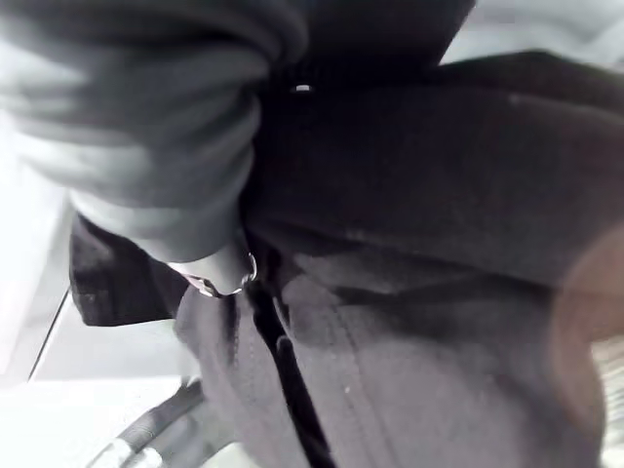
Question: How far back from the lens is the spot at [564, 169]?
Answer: 2.9 inches

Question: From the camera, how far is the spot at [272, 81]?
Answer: 3.3 inches

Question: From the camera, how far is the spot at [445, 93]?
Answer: 3.2 inches

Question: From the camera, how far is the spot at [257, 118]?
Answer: 2.5 inches

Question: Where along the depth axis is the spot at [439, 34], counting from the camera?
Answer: 3.3 inches

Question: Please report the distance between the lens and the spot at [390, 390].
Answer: 3.1 inches

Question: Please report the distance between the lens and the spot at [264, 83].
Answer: 3.3 inches

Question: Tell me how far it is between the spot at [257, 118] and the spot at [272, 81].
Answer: 1.1 inches

